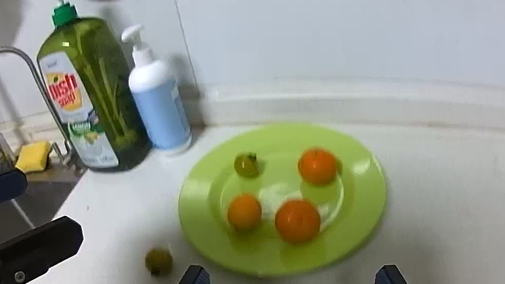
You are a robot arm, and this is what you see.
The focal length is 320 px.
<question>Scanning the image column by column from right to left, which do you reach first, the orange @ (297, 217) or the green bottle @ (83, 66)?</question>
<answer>the orange</answer>
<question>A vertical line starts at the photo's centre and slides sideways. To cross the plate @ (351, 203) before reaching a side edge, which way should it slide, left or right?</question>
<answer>right</answer>
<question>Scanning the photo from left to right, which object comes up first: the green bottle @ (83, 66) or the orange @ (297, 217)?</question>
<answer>the green bottle</answer>
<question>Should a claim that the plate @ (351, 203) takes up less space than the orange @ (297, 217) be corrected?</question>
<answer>yes</answer>
